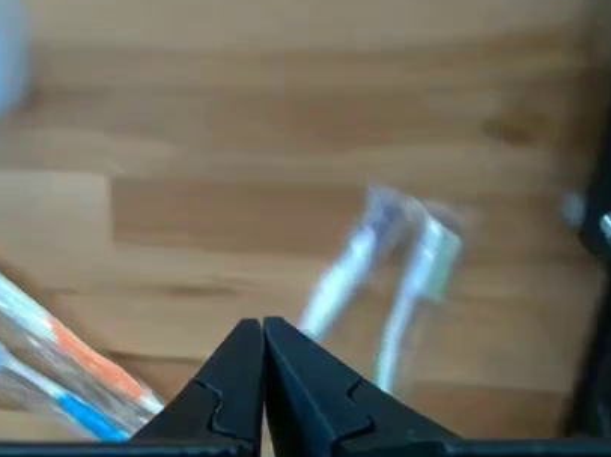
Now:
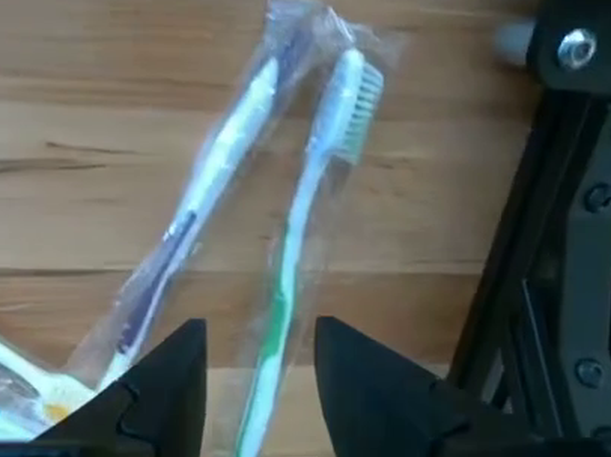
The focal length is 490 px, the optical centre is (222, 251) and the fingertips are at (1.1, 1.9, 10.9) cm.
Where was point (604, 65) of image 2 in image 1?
out of view
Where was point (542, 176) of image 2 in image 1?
out of view
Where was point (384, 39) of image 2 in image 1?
[460, 213]
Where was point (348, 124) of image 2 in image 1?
[429, 273]
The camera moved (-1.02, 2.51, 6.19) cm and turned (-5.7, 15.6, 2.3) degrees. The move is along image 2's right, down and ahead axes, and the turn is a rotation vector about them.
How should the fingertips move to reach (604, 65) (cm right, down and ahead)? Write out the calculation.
Match in image 1: out of view, so can't triangulate
Estimated depth ≈ 13.0 cm
Right of the camera ≈ 10.3 cm
Down from the camera ≈ -5.0 cm
Offset = (right, down, depth) − fingertips = (10.3, -5.0, 13.0) − (1.1, 1.9, 10.9) = (9.2, -6.9, 2.1) cm
Between the fingers? no
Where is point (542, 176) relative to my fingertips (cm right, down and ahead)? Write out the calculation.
Match in image 1: out of view, so can't triangulate
Estimated depth ≈ 16.0 cm
Right of the camera ≈ 10.6 cm
Down from the camera ≈ -2.5 cm
Offset = (right, down, depth) − fingertips = (10.6, -2.5, 16.0) − (1.1, 1.9, 10.9) = (9.5, -4.4, 5.1) cm
Between the fingers? no
